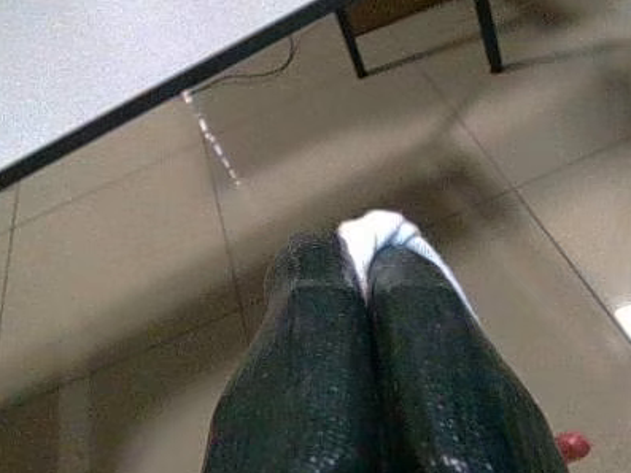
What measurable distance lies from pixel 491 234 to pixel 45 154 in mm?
788

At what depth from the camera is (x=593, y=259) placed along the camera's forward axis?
986mm

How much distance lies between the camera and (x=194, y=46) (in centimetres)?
45.3

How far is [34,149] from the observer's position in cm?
44.1

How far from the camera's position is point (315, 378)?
0.065m

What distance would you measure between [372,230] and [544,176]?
3.539 feet

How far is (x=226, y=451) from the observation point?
0.210ft

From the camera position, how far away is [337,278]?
0.274 ft

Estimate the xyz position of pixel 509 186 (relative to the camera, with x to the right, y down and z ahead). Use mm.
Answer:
(333, -87, 1114)

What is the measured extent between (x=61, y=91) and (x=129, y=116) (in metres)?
0.075

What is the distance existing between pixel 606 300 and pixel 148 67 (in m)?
0.760

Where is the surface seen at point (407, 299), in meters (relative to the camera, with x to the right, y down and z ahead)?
(0.011, 0.007, 0.076)

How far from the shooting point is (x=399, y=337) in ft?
0.231

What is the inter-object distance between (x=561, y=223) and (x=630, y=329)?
0.662 ft

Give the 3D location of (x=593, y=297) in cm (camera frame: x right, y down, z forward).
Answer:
(40.6, 8.8, 95.5)

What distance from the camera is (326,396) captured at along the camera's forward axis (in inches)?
2.49

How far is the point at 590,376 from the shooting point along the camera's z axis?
35.22 inches

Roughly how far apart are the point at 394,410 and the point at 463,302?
2.0 centimetres
